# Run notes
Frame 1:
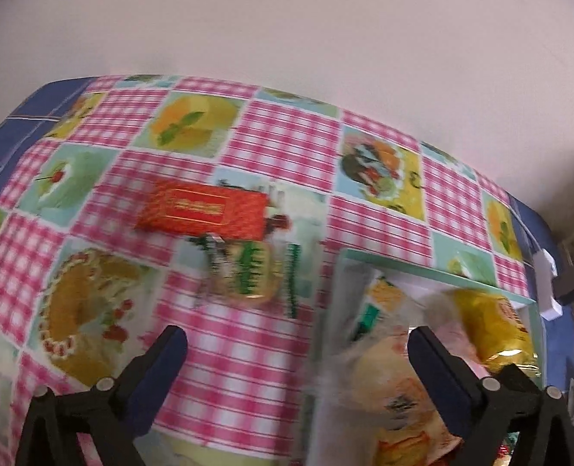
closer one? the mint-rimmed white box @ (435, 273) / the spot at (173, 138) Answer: The mint-rimmed white box @ (435, 273)
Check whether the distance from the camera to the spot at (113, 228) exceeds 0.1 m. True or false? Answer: True
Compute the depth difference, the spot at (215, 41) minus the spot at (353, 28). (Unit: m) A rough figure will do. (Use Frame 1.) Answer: About 0.04 m
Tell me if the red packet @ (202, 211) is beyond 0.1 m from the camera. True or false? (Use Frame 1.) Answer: True
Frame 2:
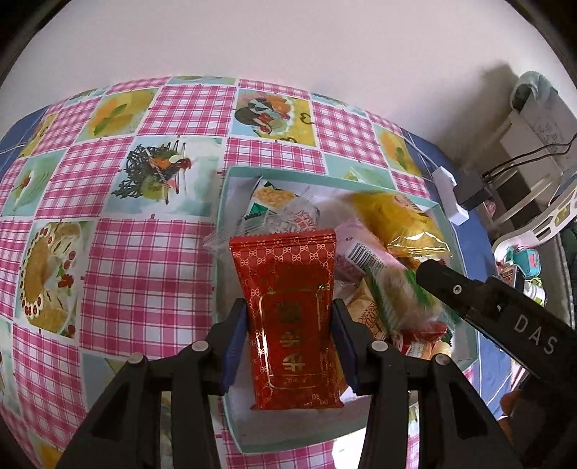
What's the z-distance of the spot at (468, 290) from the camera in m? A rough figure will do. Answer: About 0.08 m
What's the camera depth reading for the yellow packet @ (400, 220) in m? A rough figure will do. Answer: About 0.18 m
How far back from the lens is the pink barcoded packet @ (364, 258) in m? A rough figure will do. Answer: About 0.18 m
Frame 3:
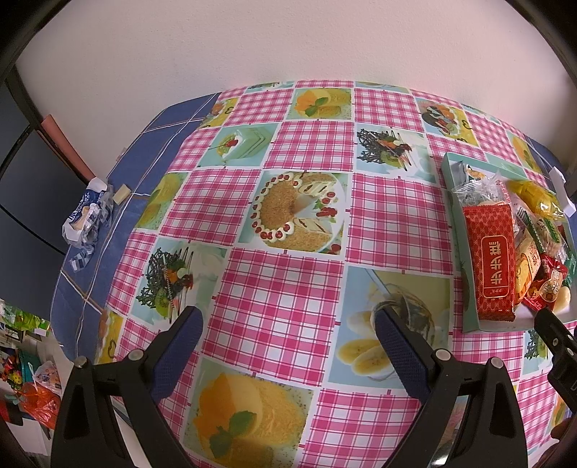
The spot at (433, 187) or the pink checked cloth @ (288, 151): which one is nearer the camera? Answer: The spot at (433, 187)
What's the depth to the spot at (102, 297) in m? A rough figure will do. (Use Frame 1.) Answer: About 0.17 m
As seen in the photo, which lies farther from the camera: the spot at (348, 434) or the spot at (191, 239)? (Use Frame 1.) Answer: The spot at (191, 239)
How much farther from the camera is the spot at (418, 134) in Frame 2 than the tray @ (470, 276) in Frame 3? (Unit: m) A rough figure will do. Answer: 0.27 m
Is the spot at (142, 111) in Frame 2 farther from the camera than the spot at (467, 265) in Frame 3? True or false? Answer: True
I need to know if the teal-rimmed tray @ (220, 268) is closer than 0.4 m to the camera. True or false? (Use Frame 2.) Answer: True
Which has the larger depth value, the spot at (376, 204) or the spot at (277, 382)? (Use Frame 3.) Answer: The spot at (376, 204)
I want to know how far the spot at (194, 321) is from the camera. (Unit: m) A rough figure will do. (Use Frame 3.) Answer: About 0.09 m
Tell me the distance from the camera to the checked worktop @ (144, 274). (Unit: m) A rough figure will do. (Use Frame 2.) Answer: About 0.16 m
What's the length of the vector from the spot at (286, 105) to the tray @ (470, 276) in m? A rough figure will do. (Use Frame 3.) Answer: About 0.41 m
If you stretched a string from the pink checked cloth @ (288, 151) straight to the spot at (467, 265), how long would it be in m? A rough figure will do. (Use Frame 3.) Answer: About 0.27 m
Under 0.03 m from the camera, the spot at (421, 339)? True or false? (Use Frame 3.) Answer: False
